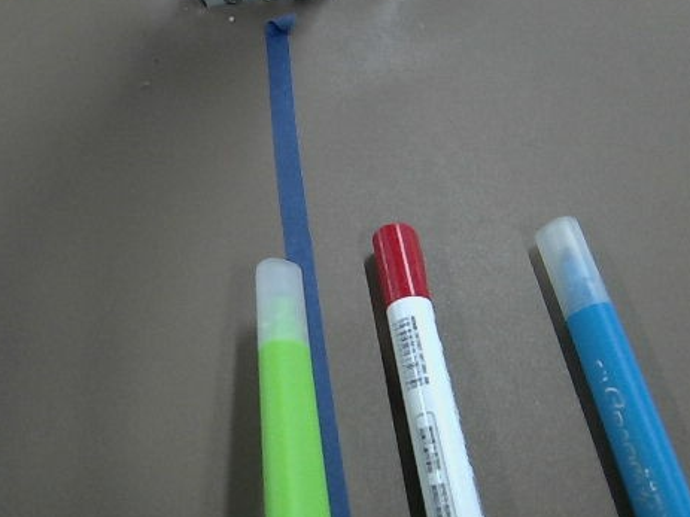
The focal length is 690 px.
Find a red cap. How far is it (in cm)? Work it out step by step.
Position in the image: (401, 268)
Edges: (377, 267), (422, 258)
Span in the image = √((422 - 377)² + (267 - 258)²) = 46 px
Physical span ≈ 1.6 cm
Distance = focal length × physical span / span in the image = 690 × 1.6 / 46 = 24.0 cm
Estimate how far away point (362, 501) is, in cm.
20.3
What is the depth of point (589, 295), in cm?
22.3
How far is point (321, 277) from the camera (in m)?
0.248
